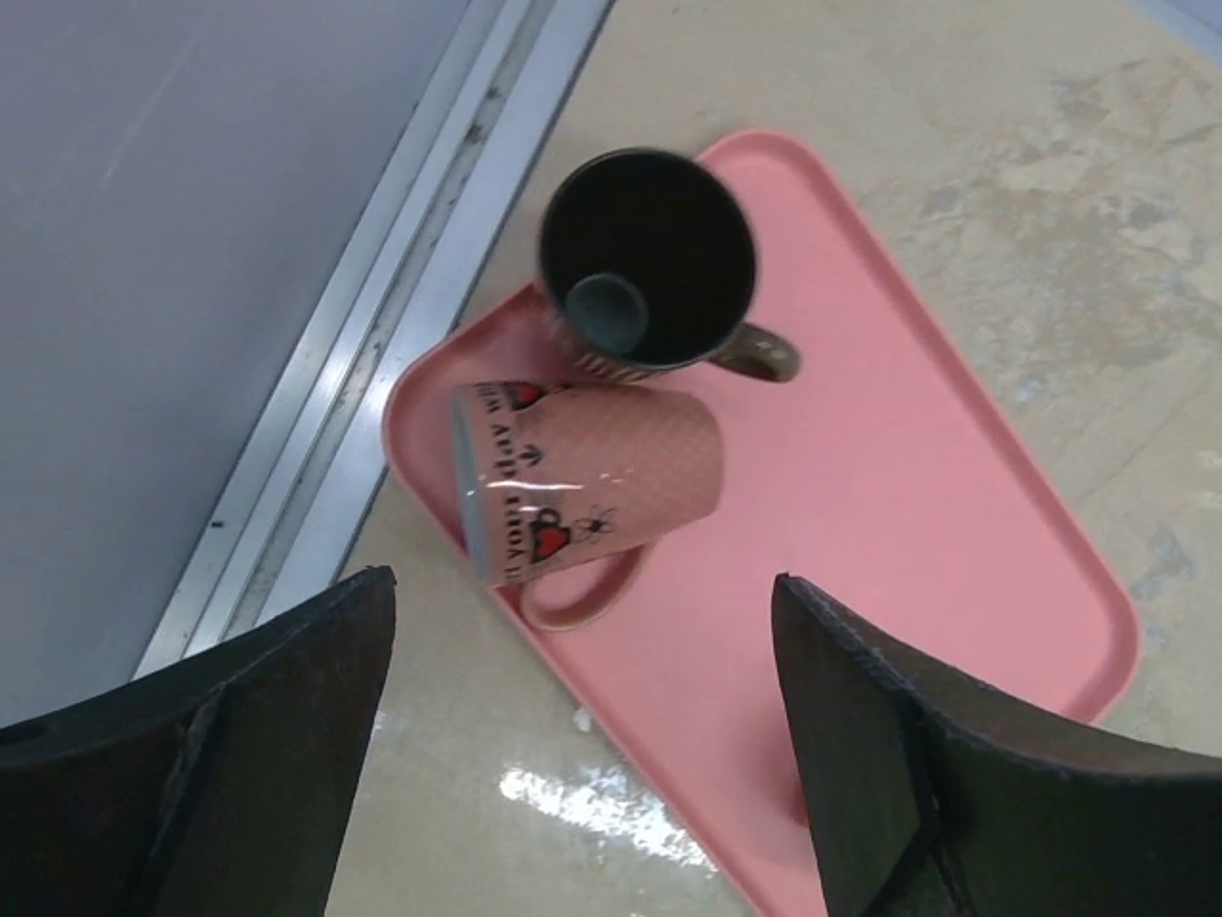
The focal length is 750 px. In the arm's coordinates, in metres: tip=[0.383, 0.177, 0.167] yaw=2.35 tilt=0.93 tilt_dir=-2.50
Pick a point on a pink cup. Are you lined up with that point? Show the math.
Pink cup: at (583, 478)
Going straight down, the gripper lands at: (541, 562)
Gap right in the picture ≈ 0.012 m
Gap up in the picture ≈ 0.026 m
Picture right, in the arm's axes = (cos(yaw), sin(yaw)) = (cos(2.35), sin(2.35)) = (-0.703, 0.711)
Picture up, in the arm's axes = (-sin(yaw), cos(yaw)) = (-0.711, -0.703)
Move = gap right × picture right + gap up × picture up = 0.012 × (-0.703, 0.711) + 0.026 × (-0.711, -0.703) = (-0.027, -0.010) m
New position = tip + move = (0.383, 0.177) + (-0.027, -0.010) = (0.356, 0.167) m
Length of the move = √((-0.027)² + (-0.010)²) = 0.029 m
Lined up (within 0.02 m)? 0.029 ≥ 0.02, so no
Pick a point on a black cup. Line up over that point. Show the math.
Black cup: at (646, 258)
Going straight down, the gripper lands at: (541, 562)
Gap right in the picture ≈ 0.040 m
Gap up in the picture ≈ 0.110 m
Picture right, in the arm's axes = (cos(yaw), sin(yaw)) = (cos(2.35), sin(2.35)) = (-0.703, 0.711)
Picture up, in the arm's axes = (-sin(yaw), cos(yaw)) = (-0.711, -0.703)
Move = gap right × picture right + gap up × picture up = 0.040 × (-0.703, 0.711) + 0.110 × (-0.711, -0.703) = (-0.106, -0.049) m
New position = tip + move = (0.383, 0.177) + (-0.106, -0.049) = (0.277, 0.128) m
Length of the move = √((-0.106)² + (-0.049)²) = 0.117 m
Already lined up (within 0.02 m)? 0.117 ≥ 0.02, so no
